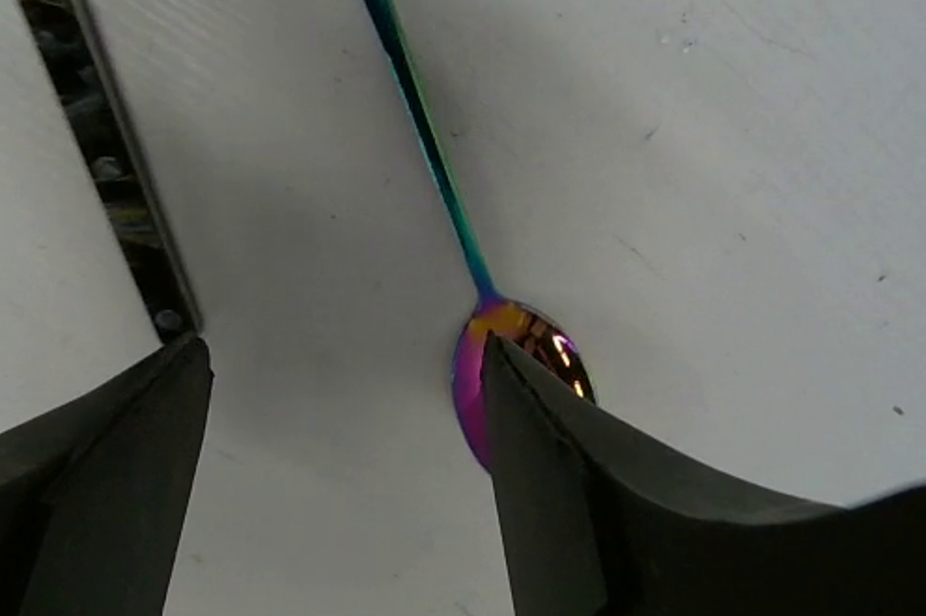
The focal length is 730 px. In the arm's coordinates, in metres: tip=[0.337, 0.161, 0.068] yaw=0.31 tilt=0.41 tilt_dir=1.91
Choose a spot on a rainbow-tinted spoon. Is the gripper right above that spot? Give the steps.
Rainbow-tinted spoon: pixel (501, 316)
Going straight down, the gripper lands at: (356, 238)
Offset right in the image ≈ 0.040 m
Offset up in the image ≈ -0.022 m
Image right, in the arm's axes = (cos(yaw), sin(yaw)) = (cos(0.31), sin(0.31)) = (0.952, 0.305)
Image up, in the arm's axes = (-sin(yaw), cos(yaw)) = (-0.305, 0.952)
Move = offset right × image right + offset up × image up = 0.040 × (0.952, 0.305) + (-0.022) × (-0.305, 0.952) = (0.045, -0.009) m
Goal = tip + move = (0.337, 0.161) + (0.045, -0.009) = (0.382, 0.152) m
Distance to move = √(0.045² + (-0.009)²) = 0.046 m
Lined up (within 0.02 m)? 0.046 ≥ 0.02, so no
